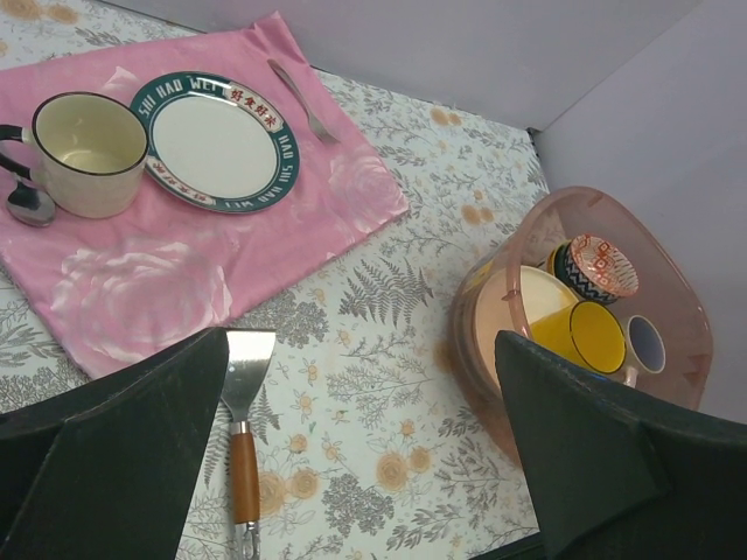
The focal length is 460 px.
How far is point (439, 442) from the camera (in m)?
0.56
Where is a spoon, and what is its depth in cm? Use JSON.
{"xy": [29, 204], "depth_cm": 41.9}
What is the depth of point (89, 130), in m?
0.43
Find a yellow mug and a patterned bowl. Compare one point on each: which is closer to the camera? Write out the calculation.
Yellow mug: pixel (581, 333), depth ≈ 51.7 cm
Patterned bowl: pixel (598, 271), depth ≈ 67.0 cm
Comparison: 51.7 < 67.0
Closer: yellow mug
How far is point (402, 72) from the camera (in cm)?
77.6
